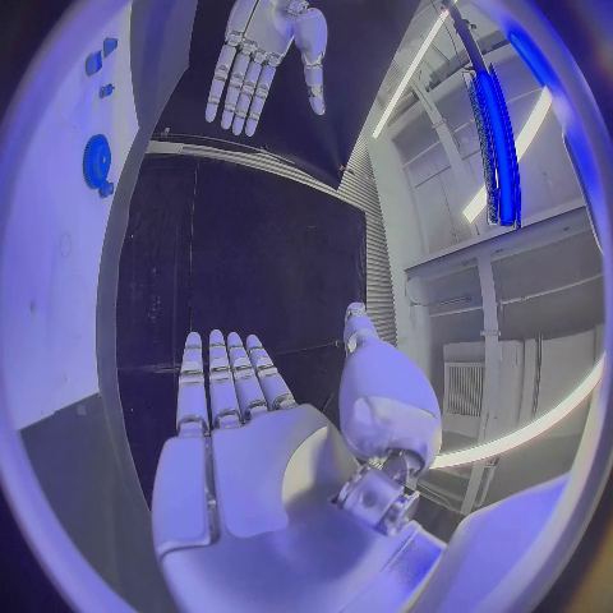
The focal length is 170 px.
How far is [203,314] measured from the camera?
0.711 meters

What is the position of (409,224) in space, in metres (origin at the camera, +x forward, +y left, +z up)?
(1.823, -1.358, 0.824)

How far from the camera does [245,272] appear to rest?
2.626 feet

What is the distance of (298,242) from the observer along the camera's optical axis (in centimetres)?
93.4

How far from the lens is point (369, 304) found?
1.266m

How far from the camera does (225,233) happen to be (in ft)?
2.448

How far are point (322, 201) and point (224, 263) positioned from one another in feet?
2.222

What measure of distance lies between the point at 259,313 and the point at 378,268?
105.1cm

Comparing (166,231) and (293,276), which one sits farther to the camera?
(293,276)

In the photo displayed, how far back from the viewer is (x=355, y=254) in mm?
1147

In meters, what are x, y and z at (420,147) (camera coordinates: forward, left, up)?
(1.760, -1.765, 1.872)

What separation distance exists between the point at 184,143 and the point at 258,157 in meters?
0.418

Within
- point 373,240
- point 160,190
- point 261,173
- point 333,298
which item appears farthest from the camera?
point 373,240

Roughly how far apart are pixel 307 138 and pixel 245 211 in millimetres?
516

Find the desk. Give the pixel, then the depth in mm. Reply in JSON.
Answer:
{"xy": [244, 244], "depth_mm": 794}

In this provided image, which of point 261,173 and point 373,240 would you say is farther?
point 373,240

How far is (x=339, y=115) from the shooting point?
76.5 cm

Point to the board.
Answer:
(58, 294)

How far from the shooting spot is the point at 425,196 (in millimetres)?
1909
